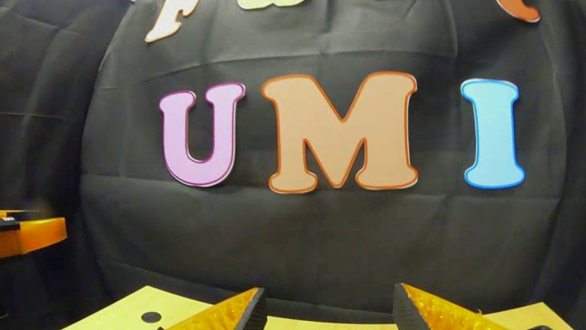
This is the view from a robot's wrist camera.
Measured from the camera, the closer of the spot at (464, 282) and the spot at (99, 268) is the spot at (464, 282).
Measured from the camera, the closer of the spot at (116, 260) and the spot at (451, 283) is the spot at (451, 283).
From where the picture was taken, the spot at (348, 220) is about 58 cm away.
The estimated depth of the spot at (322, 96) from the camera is 61 cm.
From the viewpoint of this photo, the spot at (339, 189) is 59 cm away.
